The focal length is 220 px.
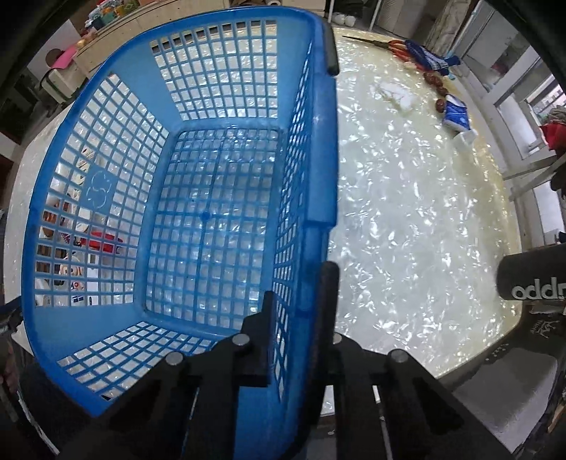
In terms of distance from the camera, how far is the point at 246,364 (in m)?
0.067

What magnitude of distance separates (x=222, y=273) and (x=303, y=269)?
0.498ft

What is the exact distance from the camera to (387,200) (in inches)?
8.71

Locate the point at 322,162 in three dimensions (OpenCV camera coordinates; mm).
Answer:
(13, -26, 69)

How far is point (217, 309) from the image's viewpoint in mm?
198

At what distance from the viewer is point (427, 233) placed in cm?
21.2

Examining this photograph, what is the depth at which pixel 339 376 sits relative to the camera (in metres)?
0.061

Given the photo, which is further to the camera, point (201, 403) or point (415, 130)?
point (415, 130)

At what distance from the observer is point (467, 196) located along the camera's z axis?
21.8 centimetres

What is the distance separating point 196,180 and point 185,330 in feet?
0.531

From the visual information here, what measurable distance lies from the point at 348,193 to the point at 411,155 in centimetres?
11.1

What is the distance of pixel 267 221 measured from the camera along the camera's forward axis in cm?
21.2

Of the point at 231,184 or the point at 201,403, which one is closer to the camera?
the point at 201,403

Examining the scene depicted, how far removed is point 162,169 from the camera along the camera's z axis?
0.225 meters

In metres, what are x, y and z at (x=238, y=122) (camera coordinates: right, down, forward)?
(-0.055, -0.140, 0.234)

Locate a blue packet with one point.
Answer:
(456,115)

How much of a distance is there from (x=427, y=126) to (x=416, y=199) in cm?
14.5
